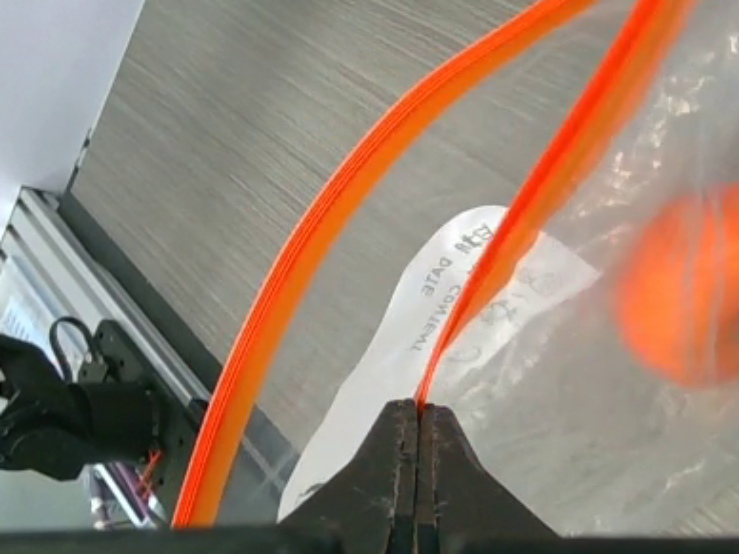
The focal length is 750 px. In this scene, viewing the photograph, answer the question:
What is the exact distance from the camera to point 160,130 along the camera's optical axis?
2.093 ft

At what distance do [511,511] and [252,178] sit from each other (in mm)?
491

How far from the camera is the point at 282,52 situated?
551 mm

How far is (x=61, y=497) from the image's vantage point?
684mm

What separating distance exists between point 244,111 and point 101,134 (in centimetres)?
19.3

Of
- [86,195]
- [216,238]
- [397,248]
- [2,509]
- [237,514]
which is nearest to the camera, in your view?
[397,248]

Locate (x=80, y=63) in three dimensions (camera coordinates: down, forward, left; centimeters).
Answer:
(-20.1, 74.9, 27.3)

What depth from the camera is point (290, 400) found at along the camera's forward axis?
1.674ft

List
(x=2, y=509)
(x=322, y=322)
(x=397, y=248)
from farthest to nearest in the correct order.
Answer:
1. (x=2, y=509)
2. (x=322, y=322)
3. (x=397, y=248)

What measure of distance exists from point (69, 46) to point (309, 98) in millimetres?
325

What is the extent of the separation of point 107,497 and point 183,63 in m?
0.363

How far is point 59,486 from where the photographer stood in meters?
0.687

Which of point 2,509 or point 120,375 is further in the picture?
point 2,509

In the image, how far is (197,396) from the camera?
57.4 centimetres

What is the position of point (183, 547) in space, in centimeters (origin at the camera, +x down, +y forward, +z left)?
(1.3, 3.5, 0.9)

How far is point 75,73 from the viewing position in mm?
749

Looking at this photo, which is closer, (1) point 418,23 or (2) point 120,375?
(1) point 418,23

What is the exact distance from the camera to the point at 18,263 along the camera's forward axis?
2.525ft

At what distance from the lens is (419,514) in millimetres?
88

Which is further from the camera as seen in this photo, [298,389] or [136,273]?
[136,273]

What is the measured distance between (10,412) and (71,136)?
365 mm

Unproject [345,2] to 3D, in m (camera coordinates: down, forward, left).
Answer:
(-0.182, 0.514, 0.015)

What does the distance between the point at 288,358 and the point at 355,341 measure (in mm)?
61
